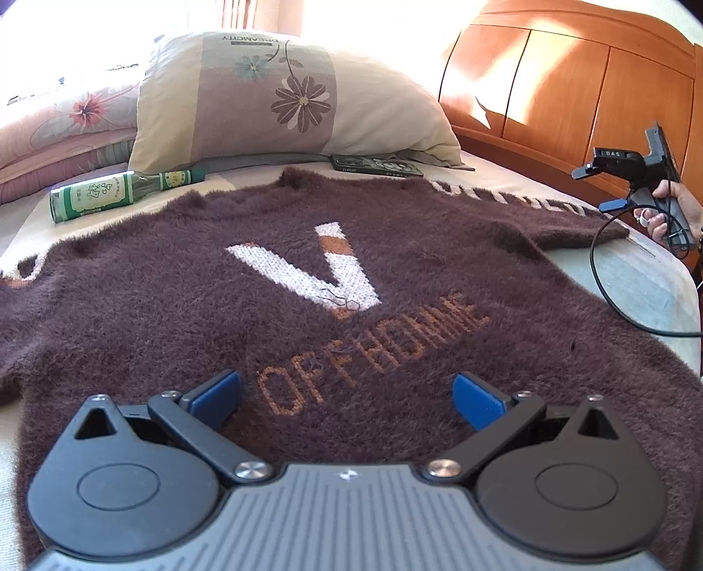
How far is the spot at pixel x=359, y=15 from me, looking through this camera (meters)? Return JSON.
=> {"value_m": 1.129}
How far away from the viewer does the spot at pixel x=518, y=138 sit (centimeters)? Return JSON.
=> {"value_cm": 72.7}
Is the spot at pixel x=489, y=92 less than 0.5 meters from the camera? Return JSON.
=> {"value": false}
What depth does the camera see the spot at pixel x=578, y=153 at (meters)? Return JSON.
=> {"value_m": 0.601}
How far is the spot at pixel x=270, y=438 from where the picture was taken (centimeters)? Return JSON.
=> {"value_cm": 12.4}
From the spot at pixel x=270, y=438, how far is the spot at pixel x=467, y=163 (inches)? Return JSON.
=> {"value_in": 29.6}
